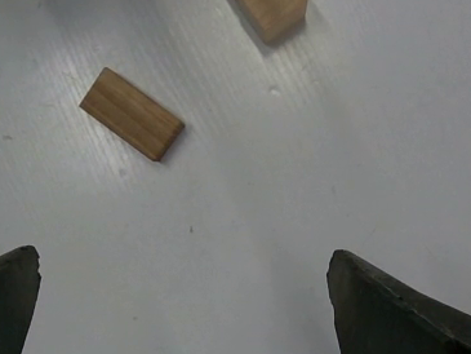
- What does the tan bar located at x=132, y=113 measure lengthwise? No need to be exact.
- 6 centimetres.
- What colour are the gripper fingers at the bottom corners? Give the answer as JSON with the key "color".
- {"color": "black"}
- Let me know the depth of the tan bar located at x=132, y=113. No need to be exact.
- 31 centimetres.
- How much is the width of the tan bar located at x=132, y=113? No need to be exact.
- 3 centimetres.
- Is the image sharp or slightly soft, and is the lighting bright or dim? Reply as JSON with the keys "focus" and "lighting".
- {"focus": "slightly soft", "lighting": "dim"}
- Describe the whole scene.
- The camera looks down at a pale surface with faint streaks and a few small marks. A brown wooden-looking block lies in the upper left, and another similar piece is cut off by the top edge. The two fingers of the gripper reach in from the lower left and lower right, with nothing between them.
